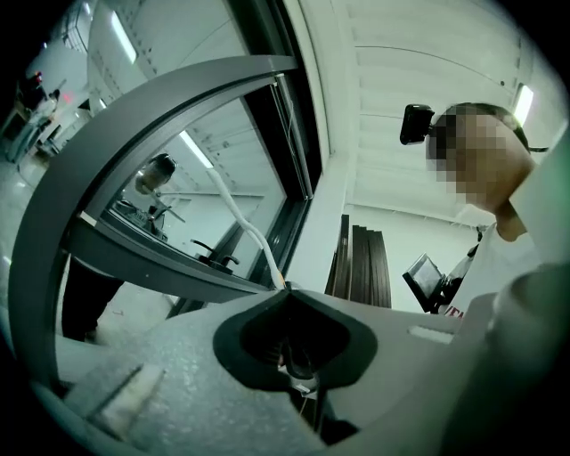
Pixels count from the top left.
In this picture, how far from the camera is pixel (411, 241)? 1.63 m
What's the straight distance from pixel (411, 241) over to pixel (222, 206)? 3.90 m
At what distance from the camera does pixel (394, 175) appear? 1.53 m
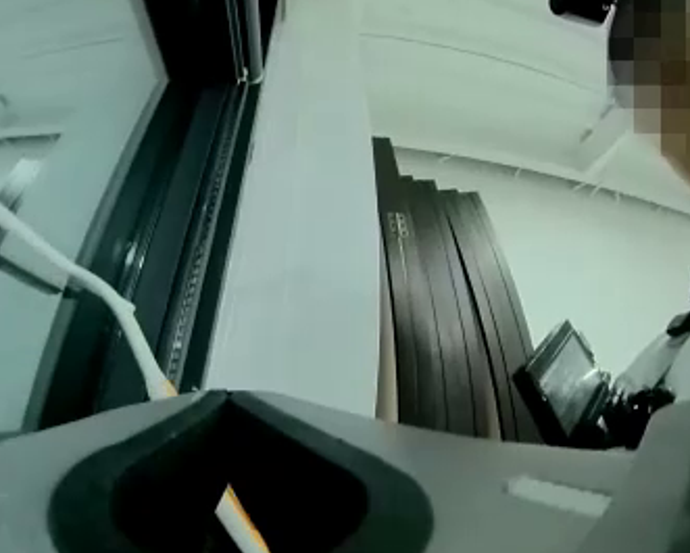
In this picture, how far from the camera is pixel (240, 97)? 0.54 m
What's the straight distance from pixel (240, 97) over to pixel (42, 178)? 0.45 m
At what distance from the camera does pixel (19, 84) appear? 1.16 m
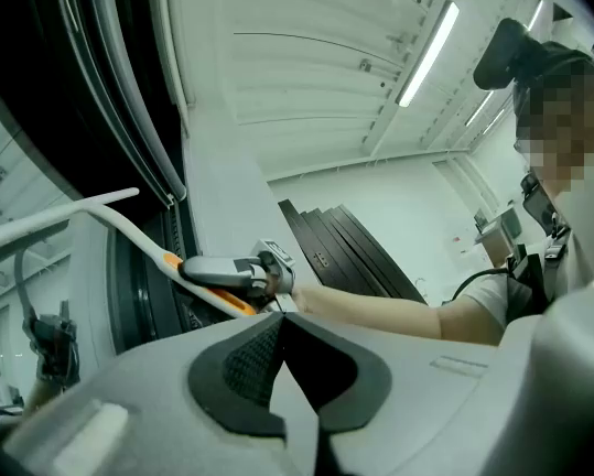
In this picture, how far from the camera is pixel (277, 79)? 0.98 m
What's the straight distance from pixel (386, 158) over to pixel (323, 109)? 1.56 m
At what distance from the camera does pixel (254, 142) appear? 1.44 m
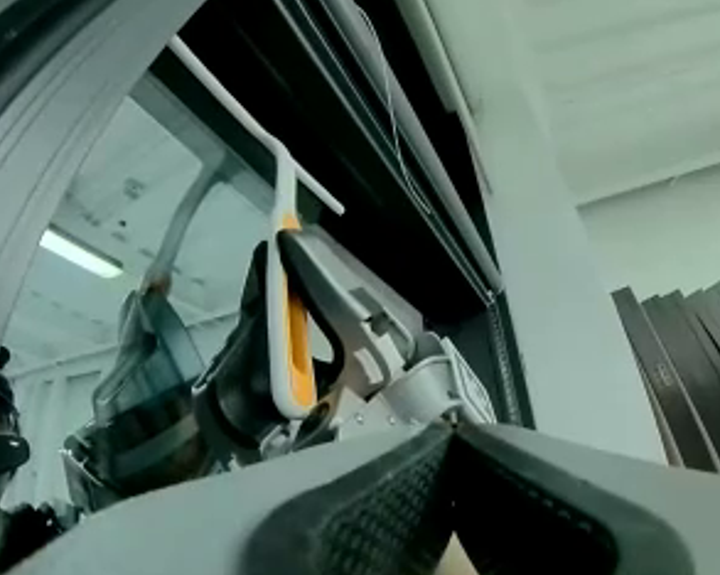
In this picture, how far from the camera is pixel (495, 8)? 0.87 m
What's the straight distance from the squeegee @ (288, 313) over to pixel (256, 323)? 0.02 m
At what distance from the camera does the squeegee @ (288, 313) appear? 0.21 m
